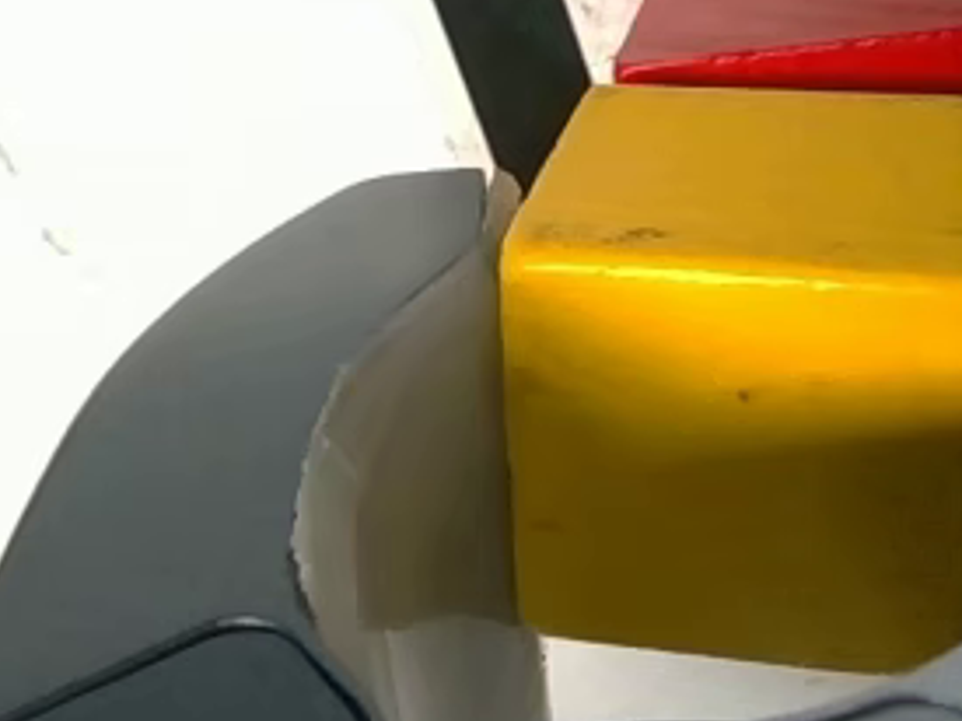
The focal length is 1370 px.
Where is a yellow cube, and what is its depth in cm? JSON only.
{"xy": [764, 362], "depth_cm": 10.7}
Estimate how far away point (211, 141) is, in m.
0.21
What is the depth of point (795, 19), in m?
0.15
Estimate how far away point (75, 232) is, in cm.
22.4
